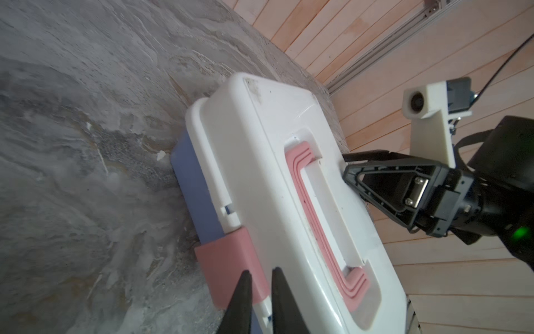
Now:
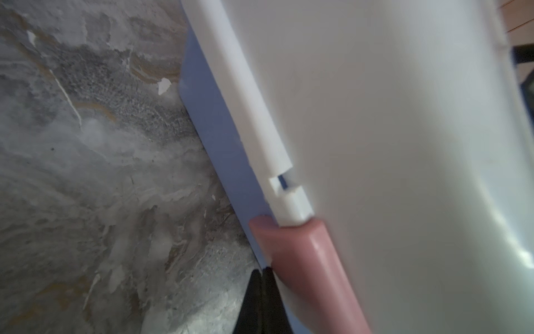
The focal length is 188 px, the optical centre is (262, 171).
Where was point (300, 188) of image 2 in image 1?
[235, 212]
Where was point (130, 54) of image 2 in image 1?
[143, 136]
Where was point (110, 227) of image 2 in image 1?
[114, 243]
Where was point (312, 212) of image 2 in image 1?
[241, 223]
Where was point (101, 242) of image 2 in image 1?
[106, 252]
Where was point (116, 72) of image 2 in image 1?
[133, 146]
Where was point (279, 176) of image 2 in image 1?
[225, 206]
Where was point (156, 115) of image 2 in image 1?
[154, 172]
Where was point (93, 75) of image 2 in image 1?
[119, 147]
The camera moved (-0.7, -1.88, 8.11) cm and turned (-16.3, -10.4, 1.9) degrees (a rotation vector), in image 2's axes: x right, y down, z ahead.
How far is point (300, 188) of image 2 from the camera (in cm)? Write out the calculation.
Match in image 1: (235, 212)
Lens distortion: small
With the camera's turn undone = (235, 212) rotated by (16.3, 10.4, -1.9) degrees = (270, 158)
Disparity in x = 270 - 300 = -30 px
Pixels from centre = 270 - 262 = 8 px
Depth = (focal length × move right - pixels from centre × move ahead) / disparity = (188 × (-0.7) - 8 × 8.11) / (-30) = (-131.6 - 64.88) / (-30) = -196.48 / (-30) = 6.5 cm
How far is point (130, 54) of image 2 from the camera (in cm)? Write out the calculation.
Match in image 1: (143, 136)
Lens distortion: small, but non-square pixels can throw off triangulation
Depth ≈ 12.1 cm
